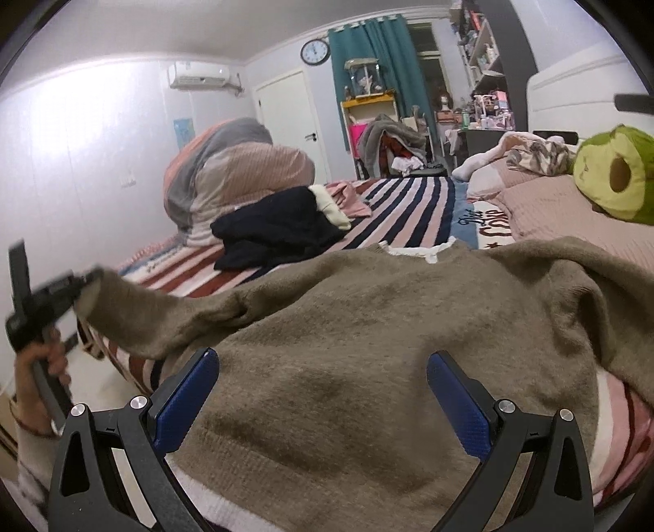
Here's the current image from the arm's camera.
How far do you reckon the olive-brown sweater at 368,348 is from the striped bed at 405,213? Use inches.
23.5 in
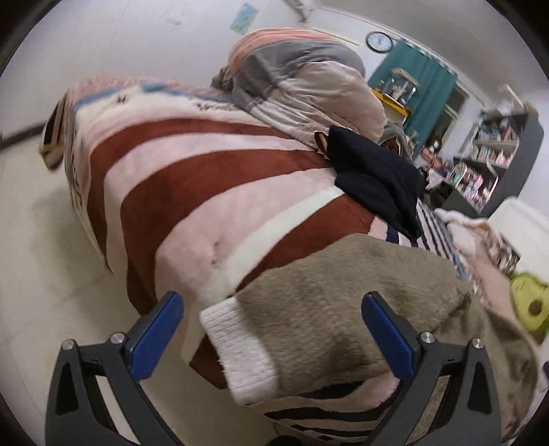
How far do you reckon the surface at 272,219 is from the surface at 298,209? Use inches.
1.9 in
